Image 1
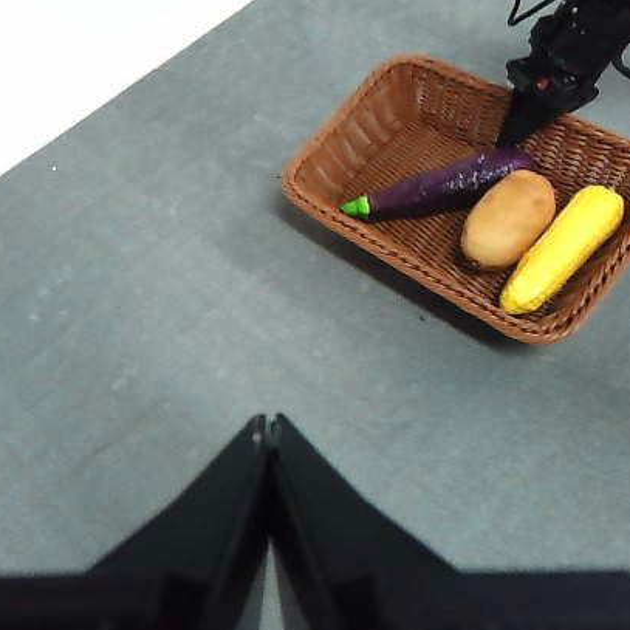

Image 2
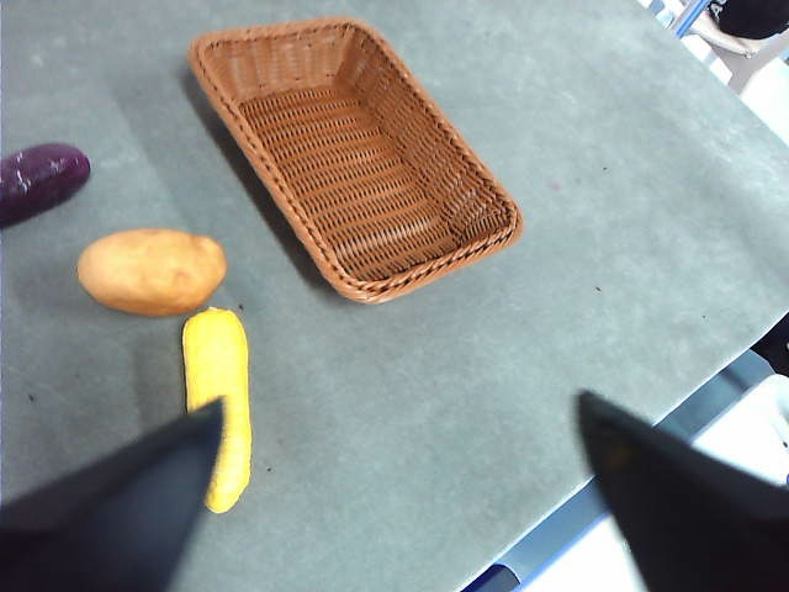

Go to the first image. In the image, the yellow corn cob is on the right.
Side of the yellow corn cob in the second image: left.
